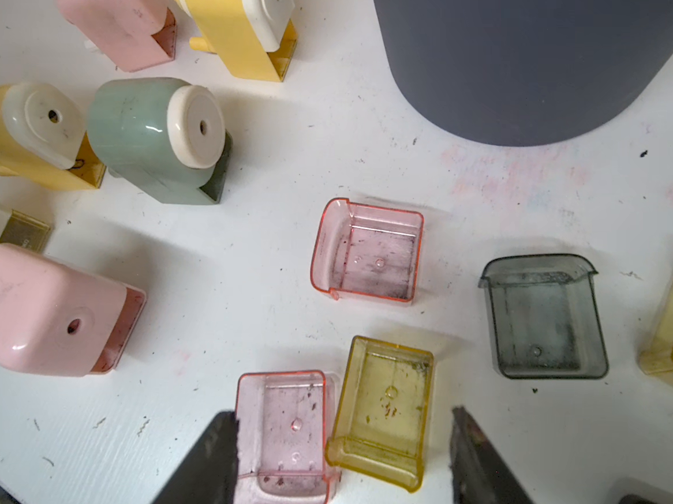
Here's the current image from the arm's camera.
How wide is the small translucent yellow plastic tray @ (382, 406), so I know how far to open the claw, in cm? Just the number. 5
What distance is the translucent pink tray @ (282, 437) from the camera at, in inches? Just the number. 9
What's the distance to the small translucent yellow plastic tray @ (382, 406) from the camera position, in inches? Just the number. 9
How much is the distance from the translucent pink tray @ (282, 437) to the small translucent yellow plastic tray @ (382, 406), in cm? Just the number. 6
